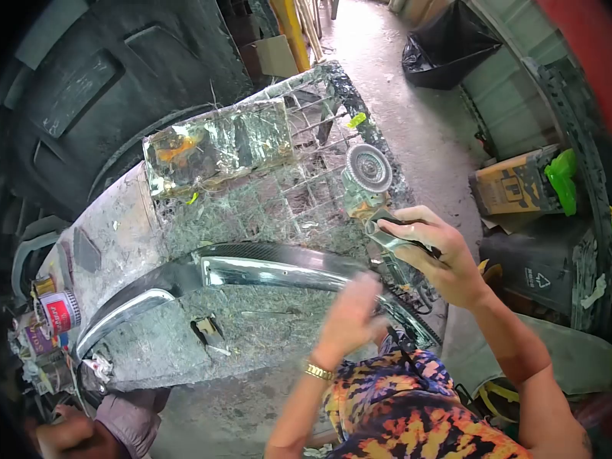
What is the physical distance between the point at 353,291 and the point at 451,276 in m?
0.23

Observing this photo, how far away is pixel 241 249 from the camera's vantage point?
475mm

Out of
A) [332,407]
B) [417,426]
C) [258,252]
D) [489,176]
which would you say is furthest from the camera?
[489,176]

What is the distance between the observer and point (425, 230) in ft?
0.69

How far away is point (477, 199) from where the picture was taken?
1.26m

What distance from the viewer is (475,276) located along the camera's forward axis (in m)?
0.20

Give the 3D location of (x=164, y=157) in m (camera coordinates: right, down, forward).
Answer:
(-0.225, -0.112, 0.309)

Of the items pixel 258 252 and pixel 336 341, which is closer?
pixel 336 341

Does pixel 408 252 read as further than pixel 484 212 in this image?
No

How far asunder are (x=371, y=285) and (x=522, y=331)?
280 millimetres

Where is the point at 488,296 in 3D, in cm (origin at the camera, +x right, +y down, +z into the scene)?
(20.1, 7.5, 19.4)

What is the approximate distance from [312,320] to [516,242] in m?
1.23

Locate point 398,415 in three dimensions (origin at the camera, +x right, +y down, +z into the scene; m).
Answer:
(0.144, 0.308, 0.274)

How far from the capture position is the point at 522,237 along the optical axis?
911 mm

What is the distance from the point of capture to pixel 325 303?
48.2 centimetres

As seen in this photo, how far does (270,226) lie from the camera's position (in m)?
0.50

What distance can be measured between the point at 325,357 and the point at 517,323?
0.31 metres

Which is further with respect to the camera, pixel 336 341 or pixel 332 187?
pixel 332 187

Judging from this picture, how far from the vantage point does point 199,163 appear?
1.063ft

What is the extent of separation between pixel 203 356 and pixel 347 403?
0.40 metres

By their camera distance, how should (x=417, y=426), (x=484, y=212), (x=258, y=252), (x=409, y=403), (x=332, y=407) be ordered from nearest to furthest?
(x=417, y=426) → (x=409, y=403) → (x=258, y=252) → (x=332, y=407) → (x=484, y=212)

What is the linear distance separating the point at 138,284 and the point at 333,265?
1.697ft

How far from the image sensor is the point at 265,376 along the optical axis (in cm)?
133.7
